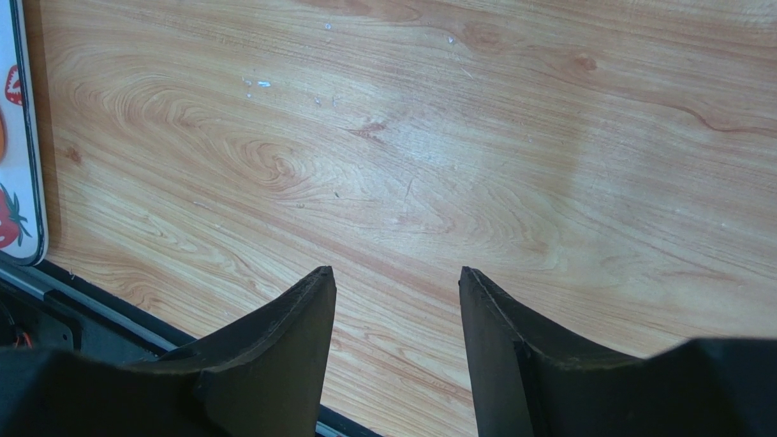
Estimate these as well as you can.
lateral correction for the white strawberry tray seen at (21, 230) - left
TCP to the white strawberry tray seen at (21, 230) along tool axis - 6.0 inches
